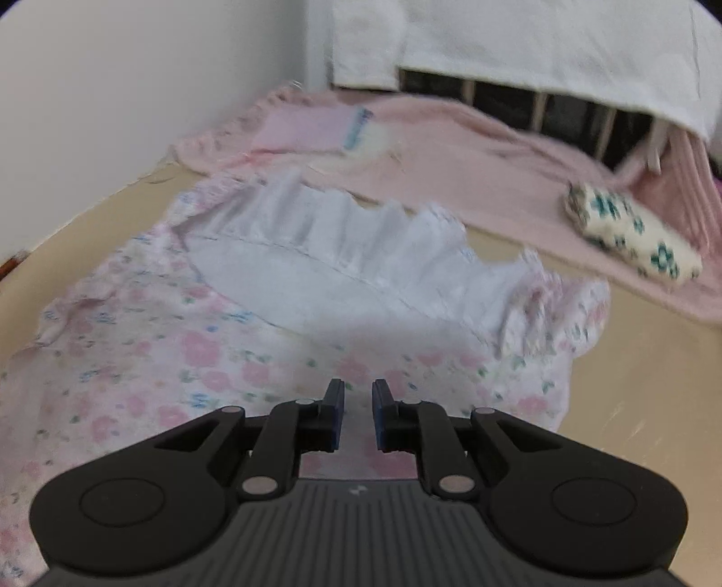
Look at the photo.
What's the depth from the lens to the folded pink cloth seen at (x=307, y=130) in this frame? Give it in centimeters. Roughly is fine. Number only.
39
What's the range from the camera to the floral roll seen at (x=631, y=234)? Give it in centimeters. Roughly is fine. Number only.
24
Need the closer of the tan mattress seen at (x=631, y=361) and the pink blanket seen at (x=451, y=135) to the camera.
tan mattress
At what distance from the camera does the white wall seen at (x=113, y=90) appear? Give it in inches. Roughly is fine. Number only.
12
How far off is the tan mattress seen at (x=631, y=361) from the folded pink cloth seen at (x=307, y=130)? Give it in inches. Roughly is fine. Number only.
17
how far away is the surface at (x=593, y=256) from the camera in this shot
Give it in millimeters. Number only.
270
